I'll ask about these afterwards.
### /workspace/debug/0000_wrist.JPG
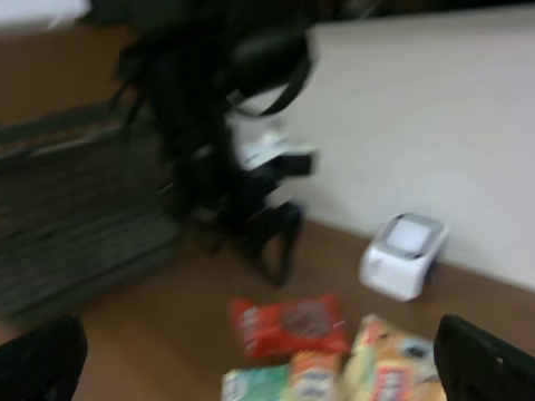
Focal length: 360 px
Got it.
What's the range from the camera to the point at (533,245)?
Maybe 54.9 cm.

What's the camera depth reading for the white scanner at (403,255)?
Its depth is about 55.8 cm.

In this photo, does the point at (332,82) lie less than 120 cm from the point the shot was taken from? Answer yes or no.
yes

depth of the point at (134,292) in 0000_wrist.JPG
Its depth is about 62.5 cm.

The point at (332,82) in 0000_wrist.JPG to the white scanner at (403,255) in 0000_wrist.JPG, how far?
Around 33.4 cm.

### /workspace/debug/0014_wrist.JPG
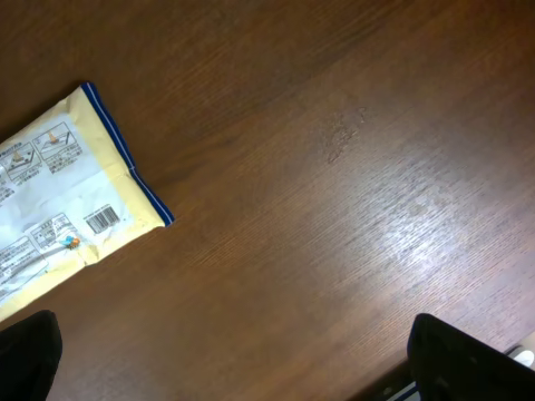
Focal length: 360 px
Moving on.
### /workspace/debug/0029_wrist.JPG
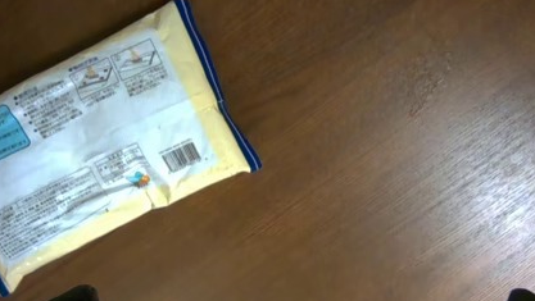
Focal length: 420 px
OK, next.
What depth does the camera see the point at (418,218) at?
35.3 cm from the camera.

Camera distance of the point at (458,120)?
It's roughly 33.7 cm from the lens.

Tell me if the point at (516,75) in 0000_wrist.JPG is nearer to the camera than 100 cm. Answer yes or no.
yes

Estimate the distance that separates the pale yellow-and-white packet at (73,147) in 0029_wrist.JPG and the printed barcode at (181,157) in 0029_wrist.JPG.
I'd say 7.7 cm.

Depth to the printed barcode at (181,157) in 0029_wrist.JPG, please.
Somewhere near 31.1 cm.

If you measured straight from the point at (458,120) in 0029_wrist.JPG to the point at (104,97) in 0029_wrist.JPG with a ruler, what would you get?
It comes to 27.7 cm.

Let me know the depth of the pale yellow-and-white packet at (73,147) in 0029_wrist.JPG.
It's roughly 31.1 cm from the lens.

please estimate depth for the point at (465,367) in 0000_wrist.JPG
Close to 8.2 cm.

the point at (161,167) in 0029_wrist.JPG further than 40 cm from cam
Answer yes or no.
no

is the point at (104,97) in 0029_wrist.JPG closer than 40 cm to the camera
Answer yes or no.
yes

